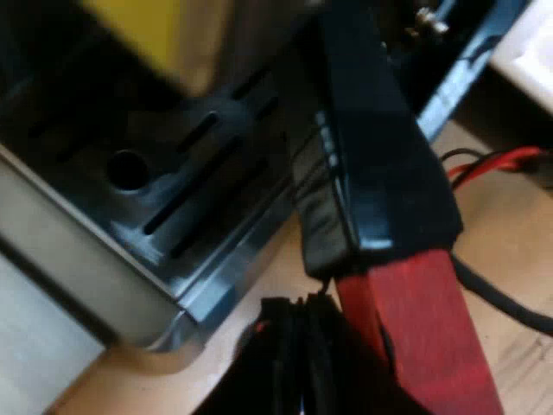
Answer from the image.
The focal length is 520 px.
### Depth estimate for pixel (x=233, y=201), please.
approx. 240mm

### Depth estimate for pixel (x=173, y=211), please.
approx. 230mm

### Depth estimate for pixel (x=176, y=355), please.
approx. 228mm

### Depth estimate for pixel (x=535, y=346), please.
approx. 331mm

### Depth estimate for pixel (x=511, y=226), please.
approx. 353mm

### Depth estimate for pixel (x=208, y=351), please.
approx. 271mm

